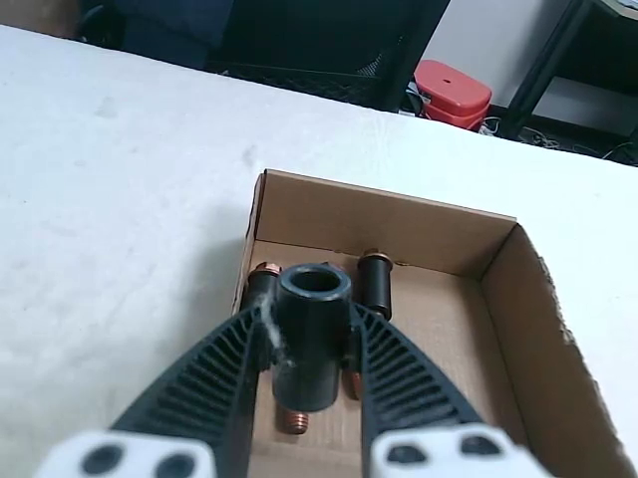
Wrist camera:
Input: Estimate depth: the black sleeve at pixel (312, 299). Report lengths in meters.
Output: Roughly 0.116 meters from the viewpoint.
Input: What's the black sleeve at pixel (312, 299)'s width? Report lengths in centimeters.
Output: Around 2.0 centimeters across.
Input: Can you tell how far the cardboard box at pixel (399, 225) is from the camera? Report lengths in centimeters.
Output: I'd estimate 27.5 centimeters.
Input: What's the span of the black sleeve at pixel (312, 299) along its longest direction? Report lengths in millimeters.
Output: around 43 millimeters
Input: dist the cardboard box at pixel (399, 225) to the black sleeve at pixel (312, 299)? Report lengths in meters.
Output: Just about 0.168 meters.
